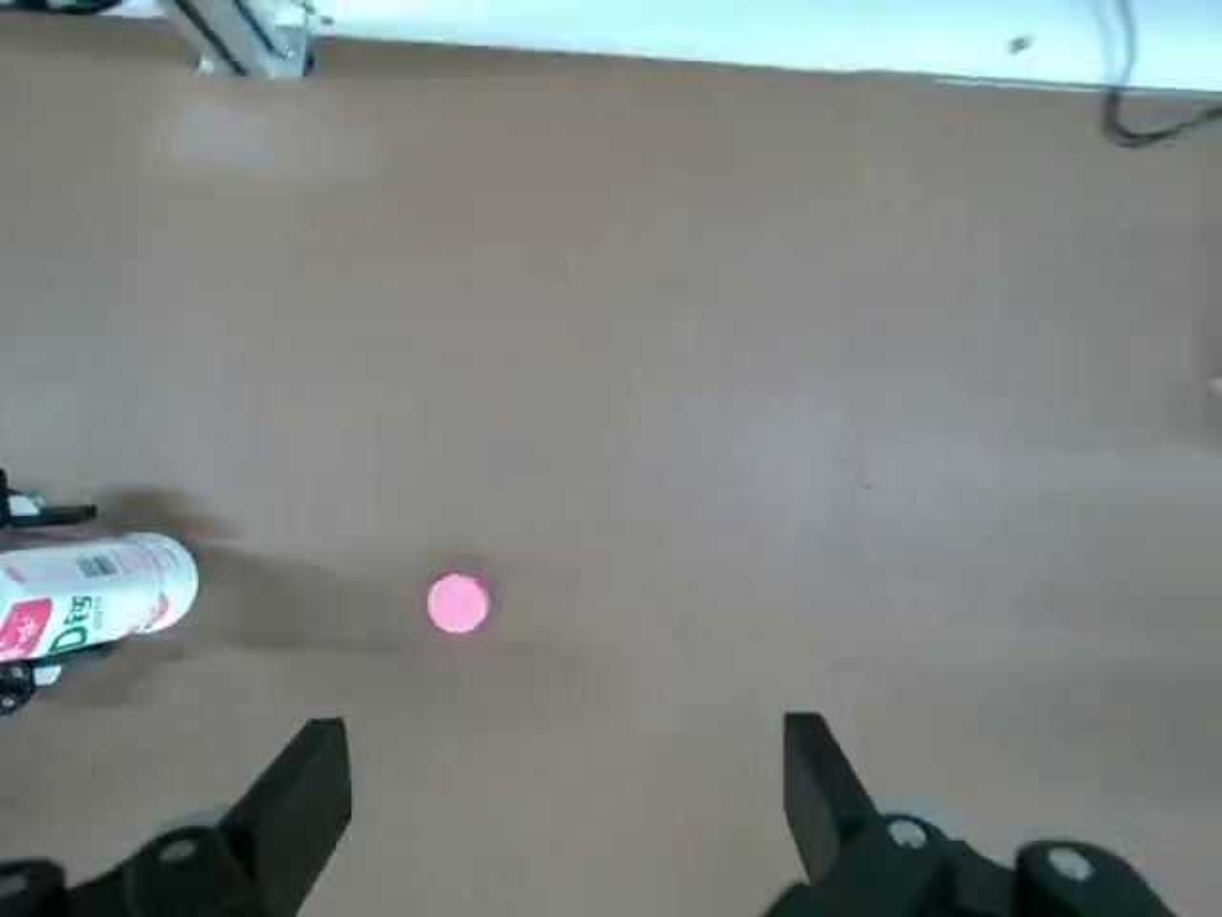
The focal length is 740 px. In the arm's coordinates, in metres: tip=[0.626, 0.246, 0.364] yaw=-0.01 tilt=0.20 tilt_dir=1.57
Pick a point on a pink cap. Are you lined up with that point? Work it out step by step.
Pink cap: pixel (461, 602)
Going straight down, the gripper lands at: (604, 582)
Error right in the image ≈ -0.097 m
Error up in the image ≈ -0.013 m
Image right, in the arm's axes = (cos(yaw), sin(yaw)) = (cos(-0.01), sin(-0.01)) = (1.000, -0.010)
Image up, in the arm's axes = (-sin(yaw), cos(yaw)) = (0.010, 1.000)
Move = error right · image right + error up · image up = -0.097 · (1.000, -0.010) + (-0.013) · (0.010, 1.000) = (-0.097, -0.012) m
Goal = tip + move = (0.626, 0.246) + (-0.097, -0.012) = (0.529, 0.234) m
Length of the move = √((-0.097)² + (-0.012)²) = 0.098 m
Lined up (within 0.02 m)? 0.098 ≥ 0.02, so no
